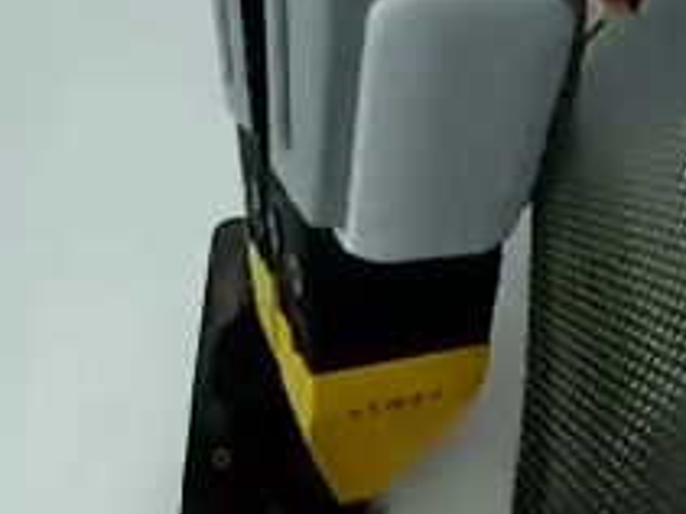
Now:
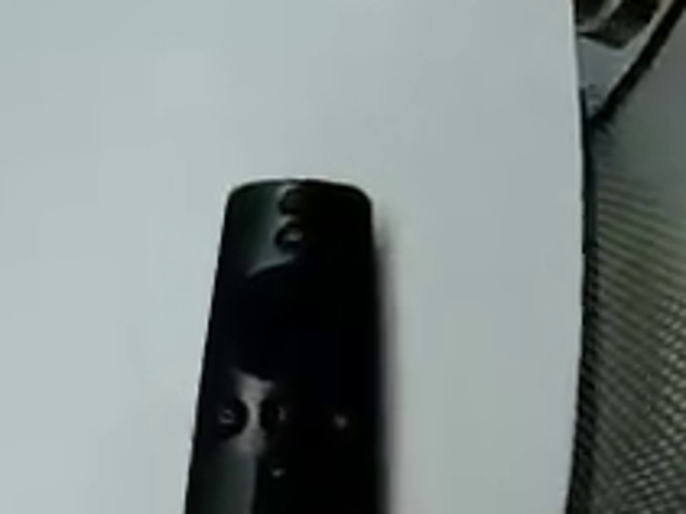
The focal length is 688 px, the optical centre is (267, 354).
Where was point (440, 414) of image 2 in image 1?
hidden
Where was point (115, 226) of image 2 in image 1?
[86, 233]
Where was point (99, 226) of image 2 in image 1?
[70, 233]
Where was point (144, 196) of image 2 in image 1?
[114, 206]
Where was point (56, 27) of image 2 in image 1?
[34, 52]
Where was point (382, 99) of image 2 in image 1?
hidden
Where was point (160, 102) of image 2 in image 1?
[131, 120]
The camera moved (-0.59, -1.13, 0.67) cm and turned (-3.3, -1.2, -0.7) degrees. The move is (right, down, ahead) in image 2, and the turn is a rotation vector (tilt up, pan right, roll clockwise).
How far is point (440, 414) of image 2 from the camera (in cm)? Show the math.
In image 1: hidden, so can't triangulate
Depth: about 15.3 cm
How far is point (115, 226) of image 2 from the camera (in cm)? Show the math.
In image 1: (86, 233)
Lens distortion: too large to triangulate
Depth: about 18.2 cm
